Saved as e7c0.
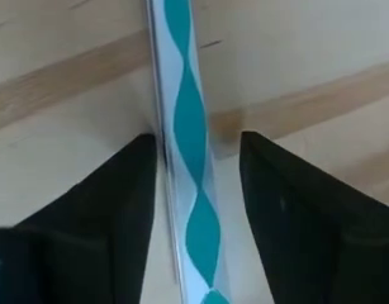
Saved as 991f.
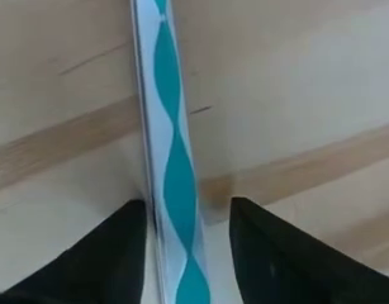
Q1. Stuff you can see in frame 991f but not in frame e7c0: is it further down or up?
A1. Up

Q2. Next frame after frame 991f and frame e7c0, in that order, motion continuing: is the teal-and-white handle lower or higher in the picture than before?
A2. Higher

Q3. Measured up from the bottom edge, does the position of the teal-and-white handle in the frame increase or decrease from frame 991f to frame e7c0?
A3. Increase

